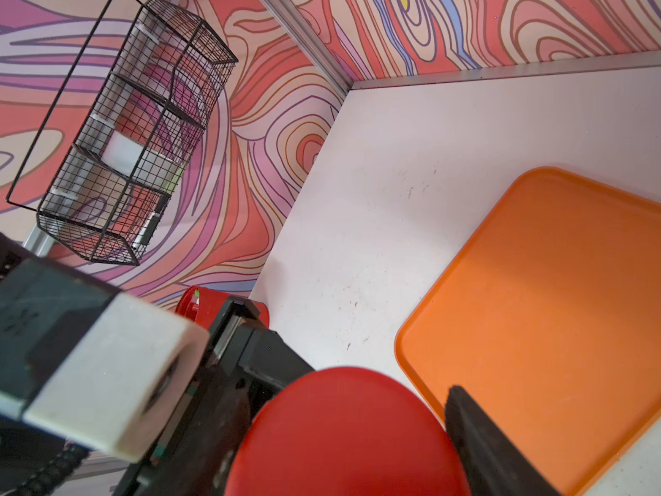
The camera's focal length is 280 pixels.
Is 14 centimetres more than the distance from the fingertips to the orange tray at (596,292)? Answer: no
